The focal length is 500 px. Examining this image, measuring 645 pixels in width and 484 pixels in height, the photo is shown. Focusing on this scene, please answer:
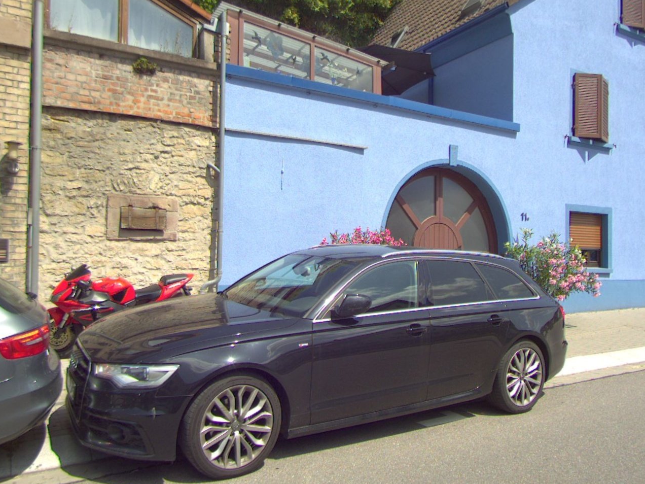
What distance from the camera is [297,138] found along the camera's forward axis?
8095 millimetres

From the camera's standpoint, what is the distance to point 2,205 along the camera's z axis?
5.50 meters

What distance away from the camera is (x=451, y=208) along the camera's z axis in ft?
40.4

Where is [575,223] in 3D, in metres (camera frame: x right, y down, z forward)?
(6.01, -0.41, 12.48)

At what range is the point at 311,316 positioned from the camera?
3.61 meters

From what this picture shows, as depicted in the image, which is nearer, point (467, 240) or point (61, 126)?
point (61, 126)

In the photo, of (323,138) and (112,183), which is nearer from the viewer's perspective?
(112,183)

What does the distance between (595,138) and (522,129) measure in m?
2.77

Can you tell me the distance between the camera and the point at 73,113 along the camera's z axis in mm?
6338

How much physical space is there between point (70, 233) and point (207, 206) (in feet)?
6.33

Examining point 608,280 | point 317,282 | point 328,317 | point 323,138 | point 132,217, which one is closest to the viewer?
point 328,317

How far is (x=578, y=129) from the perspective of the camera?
12127 millimetres

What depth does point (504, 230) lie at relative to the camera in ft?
35.9

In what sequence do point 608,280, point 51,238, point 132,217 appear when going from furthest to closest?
point 608,280 > point 132,217 > point 51,238

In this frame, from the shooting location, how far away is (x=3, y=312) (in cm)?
292

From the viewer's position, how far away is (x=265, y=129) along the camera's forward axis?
7873mm

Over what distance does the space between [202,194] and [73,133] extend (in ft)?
6.19

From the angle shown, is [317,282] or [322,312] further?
[317,282]

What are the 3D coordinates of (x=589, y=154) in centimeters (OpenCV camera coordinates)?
(637, -200, 1256)

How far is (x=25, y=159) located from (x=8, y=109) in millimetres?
725

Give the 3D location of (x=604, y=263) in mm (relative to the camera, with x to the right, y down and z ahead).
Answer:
(6851, 496, 12824)

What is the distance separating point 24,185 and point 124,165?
1286 millimetres

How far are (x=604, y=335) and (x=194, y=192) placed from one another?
714 cm
